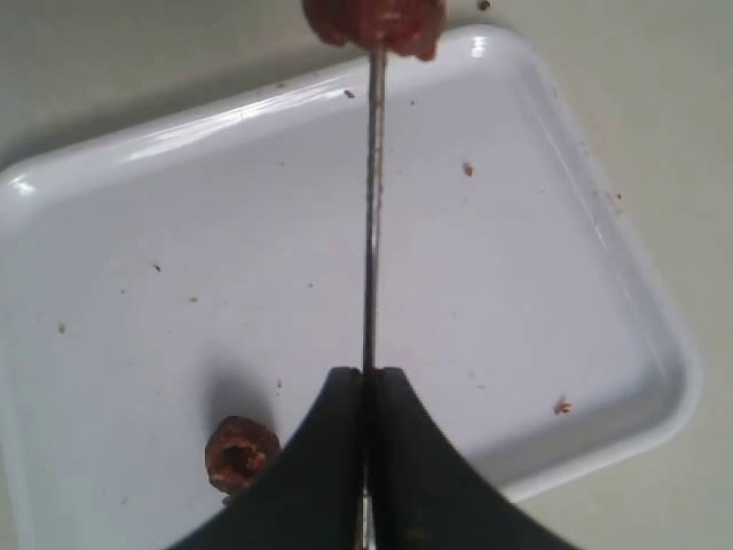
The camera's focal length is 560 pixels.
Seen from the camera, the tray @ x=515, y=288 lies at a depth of 23.5 cm.
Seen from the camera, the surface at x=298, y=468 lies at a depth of 7.9 cm.
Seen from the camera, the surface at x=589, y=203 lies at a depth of 24.3 cm.
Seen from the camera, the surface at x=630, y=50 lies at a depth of 26.7 cm.
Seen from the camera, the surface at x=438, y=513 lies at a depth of 6.8 cm.
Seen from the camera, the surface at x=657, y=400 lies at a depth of 21.9 cm.
